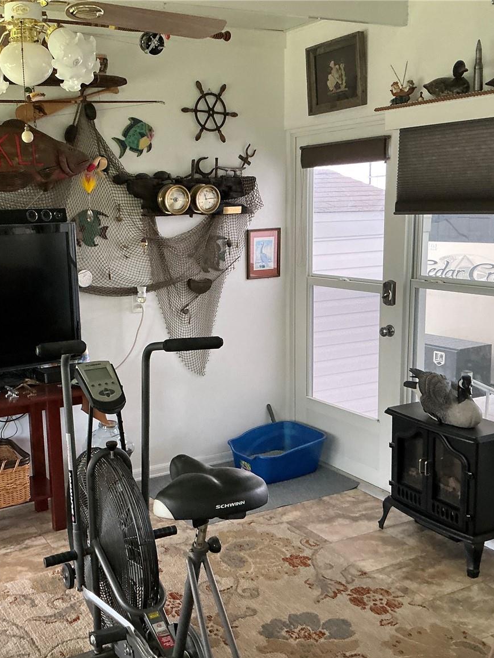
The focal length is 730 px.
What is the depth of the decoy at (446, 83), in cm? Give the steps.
Opposite edges: (427, 92), (465, 64)
True size ≈ 21.1 cm
Apparent size = √((465 - 427)² + (92 - 64)²) = 47 px
Distance from the camera = focal length · true size / apparent size = 730 · 21.1 / 47 = 327.7 cm
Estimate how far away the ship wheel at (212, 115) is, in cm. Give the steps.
Opposite edges: (197, 80), (197, 141)
True size ≈ 34.9 cm
Apparent size = 141 - 80 = 61 px
Distance from the camera = focal length · true size / apparent size = 730 · 34.9 / 61 = 417.7 cm
